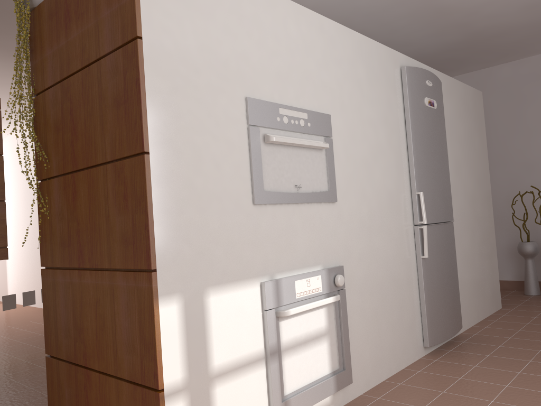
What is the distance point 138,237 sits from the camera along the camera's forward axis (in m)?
1.62

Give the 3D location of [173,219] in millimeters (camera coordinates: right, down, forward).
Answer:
(-344, 59, 1655)

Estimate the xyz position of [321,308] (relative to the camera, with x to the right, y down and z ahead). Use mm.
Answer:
(244, 504, 2240)

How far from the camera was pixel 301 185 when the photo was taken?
2.20 metres

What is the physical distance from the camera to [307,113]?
89.8 inches

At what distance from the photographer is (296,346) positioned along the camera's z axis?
2083 millimetres

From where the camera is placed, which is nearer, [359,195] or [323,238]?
[323,238]

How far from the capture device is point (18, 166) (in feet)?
22.2

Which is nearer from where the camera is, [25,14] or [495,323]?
[25,14]

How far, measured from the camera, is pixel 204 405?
1.69 metres

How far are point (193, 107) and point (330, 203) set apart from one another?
3.06ft

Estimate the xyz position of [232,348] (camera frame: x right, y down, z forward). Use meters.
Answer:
(-0.15, 0.56, 1.81)

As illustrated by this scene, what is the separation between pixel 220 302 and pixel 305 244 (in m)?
0.58

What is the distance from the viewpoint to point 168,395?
5.20 ft

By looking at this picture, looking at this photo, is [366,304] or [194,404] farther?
[366,304]

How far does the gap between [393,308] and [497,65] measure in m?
3.74

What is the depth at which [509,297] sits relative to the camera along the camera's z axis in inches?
187

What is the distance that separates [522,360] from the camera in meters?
2.80

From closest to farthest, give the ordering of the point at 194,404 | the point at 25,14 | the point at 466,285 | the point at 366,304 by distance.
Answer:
the point at 194,404, the point at 25,14, the point at 366,304, the point at 466,285

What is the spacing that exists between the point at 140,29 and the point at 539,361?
2799mm

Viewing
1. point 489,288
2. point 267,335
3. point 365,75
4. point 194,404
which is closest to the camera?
point 194,404

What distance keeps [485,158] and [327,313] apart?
9.10ft

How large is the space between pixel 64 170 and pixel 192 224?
69cm
